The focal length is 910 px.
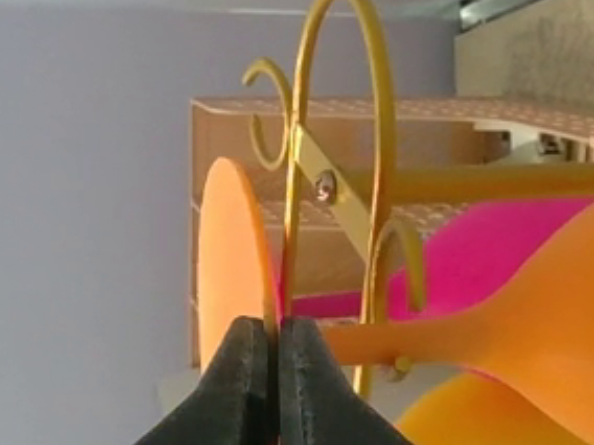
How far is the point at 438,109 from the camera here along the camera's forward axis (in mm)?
689

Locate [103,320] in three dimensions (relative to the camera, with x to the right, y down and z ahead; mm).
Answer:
(-172, 87, 802)

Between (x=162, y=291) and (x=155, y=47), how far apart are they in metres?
0.219

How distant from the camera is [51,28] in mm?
788

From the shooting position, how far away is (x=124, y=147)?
0.807 m

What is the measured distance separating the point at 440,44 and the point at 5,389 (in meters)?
0.517

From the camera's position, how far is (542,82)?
0.727 meters

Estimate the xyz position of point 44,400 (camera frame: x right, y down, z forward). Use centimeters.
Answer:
(-22.0, 15.5, 78.7)

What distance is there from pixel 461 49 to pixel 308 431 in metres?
0.797

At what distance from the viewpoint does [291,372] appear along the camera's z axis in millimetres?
113

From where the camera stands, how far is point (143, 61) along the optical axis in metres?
0.812

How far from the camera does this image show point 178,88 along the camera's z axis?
82.2 cm

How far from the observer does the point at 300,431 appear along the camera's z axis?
3.73 inches

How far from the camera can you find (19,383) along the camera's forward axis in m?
0.781

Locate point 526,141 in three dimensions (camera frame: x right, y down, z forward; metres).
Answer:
(0.173, -0.061, 0.690)
